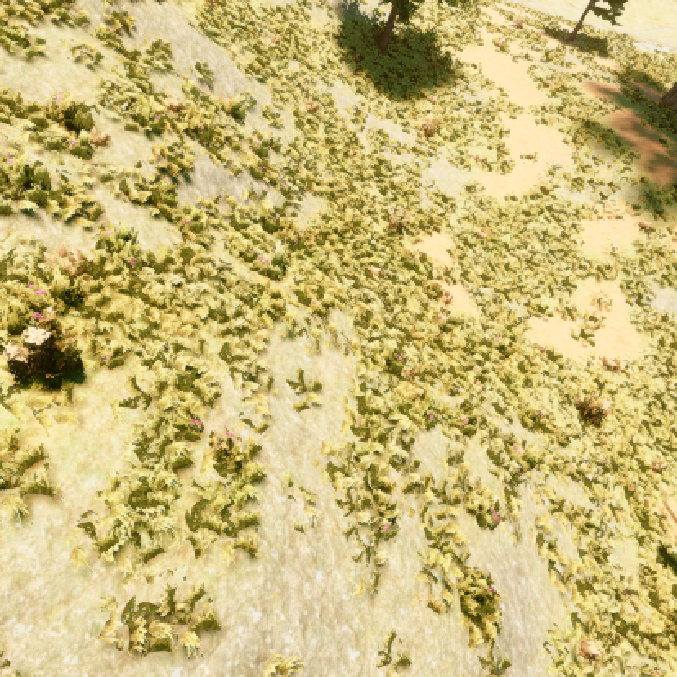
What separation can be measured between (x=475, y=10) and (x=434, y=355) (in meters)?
22.8

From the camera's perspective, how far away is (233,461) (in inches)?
243

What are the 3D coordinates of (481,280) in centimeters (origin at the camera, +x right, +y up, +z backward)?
(432, 179, -1595)

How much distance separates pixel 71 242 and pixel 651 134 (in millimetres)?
22154

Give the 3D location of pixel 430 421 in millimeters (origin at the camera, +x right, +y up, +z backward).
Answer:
(1635, -1448, -9452)

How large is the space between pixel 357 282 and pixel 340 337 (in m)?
2.33

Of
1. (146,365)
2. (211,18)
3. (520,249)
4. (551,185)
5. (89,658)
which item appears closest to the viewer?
(89,658)

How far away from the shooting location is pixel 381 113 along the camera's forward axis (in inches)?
760

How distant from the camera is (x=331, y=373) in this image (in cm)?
870

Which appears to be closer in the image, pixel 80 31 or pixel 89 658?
pixel 89 658

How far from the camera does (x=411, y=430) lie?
9113mm

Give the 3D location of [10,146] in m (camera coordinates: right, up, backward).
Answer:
(-4.80, 2.82, -7.37)

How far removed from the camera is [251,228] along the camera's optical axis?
10062 mm

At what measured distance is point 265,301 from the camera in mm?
8489

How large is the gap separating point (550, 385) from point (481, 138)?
34.1 feet

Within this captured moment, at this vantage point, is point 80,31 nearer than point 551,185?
Yes

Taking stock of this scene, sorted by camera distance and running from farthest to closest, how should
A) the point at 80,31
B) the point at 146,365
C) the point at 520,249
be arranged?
1. the point at 520,249
2. the point at 80,31
3. the point at 146,365

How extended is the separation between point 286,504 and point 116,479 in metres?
2.09

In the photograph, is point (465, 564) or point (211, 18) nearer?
point (465, 564)

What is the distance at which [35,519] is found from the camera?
467 cm

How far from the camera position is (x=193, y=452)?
5982 millimetres

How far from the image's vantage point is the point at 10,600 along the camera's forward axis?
433 centimetres

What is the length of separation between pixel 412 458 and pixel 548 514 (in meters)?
4.20
